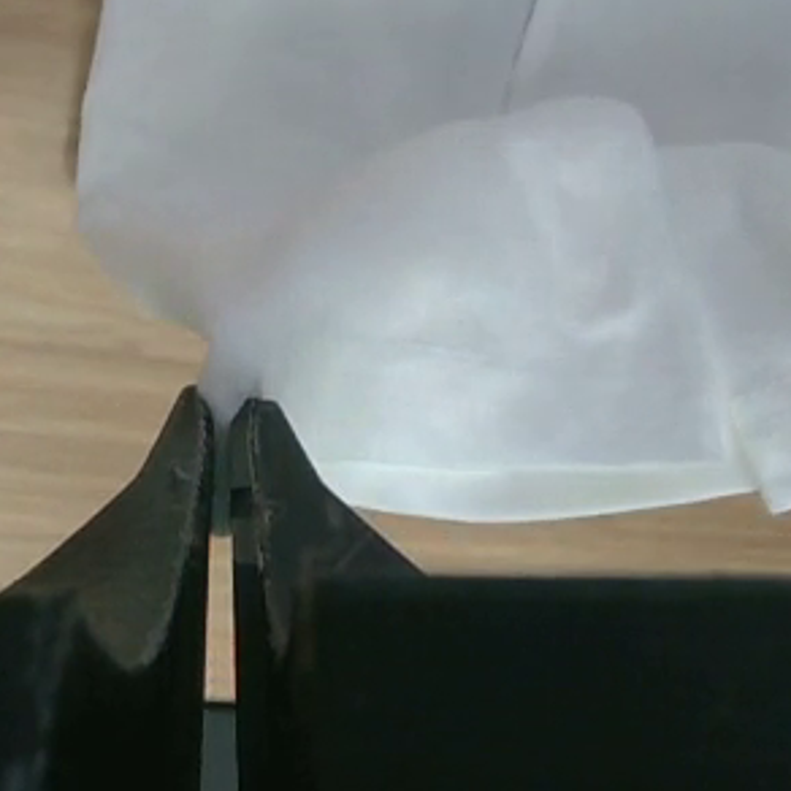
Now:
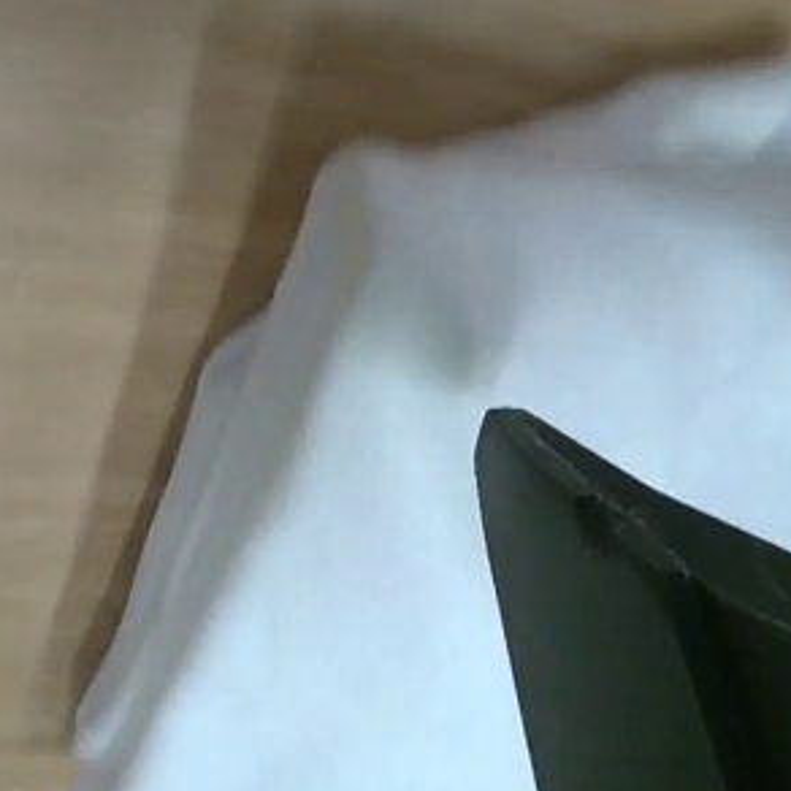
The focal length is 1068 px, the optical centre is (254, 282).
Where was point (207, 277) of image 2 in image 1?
out of view
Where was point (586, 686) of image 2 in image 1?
on the gripper
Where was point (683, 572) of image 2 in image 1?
on the gripper
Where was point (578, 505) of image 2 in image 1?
on the gripper
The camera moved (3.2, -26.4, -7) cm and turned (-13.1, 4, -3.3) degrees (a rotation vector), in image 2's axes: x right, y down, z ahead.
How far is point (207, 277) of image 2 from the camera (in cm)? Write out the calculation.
Match in image 1: out of view, so can't triangulate
Estimated depth ≈ 19.4 cm
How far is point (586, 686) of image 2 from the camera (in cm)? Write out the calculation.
Match in image 1: it moves with the camera, so can't triangulate
Estimated depth ≈ 10.2 cm
